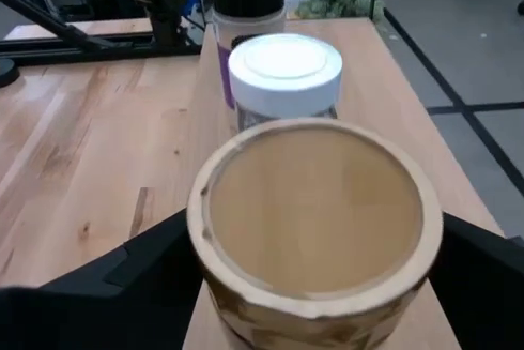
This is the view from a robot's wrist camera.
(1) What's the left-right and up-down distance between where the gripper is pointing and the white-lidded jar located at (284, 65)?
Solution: 10 mm to the left and 43 mm up in the gripper's frame.
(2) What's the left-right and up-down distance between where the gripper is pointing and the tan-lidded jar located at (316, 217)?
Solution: 2 mm to the left and 9 mm up in the gripper's frame.
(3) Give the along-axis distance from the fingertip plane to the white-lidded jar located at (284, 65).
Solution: 40 mm.
